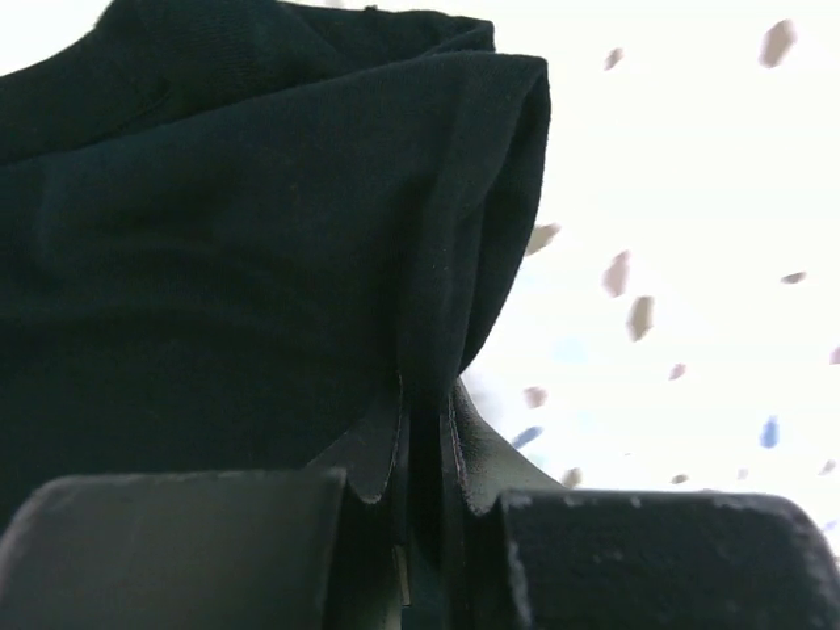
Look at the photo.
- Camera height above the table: 180 millimetres
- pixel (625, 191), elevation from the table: 0 millimetres
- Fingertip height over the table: 47 millimetres
